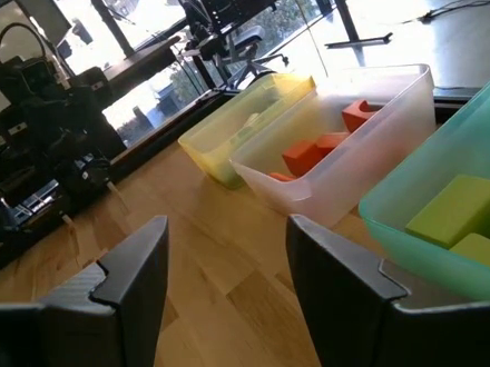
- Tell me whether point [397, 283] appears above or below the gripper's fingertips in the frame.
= below
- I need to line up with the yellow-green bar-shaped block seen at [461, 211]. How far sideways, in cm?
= right: 16.3
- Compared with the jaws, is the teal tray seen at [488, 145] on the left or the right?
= right
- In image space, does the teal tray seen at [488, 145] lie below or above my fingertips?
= above
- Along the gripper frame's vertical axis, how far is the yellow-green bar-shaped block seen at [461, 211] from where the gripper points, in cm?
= down: 5.3
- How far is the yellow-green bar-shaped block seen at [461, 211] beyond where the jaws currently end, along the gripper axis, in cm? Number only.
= 11.4
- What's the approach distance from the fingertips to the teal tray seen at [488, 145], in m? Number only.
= 0.171
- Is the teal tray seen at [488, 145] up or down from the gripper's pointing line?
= down
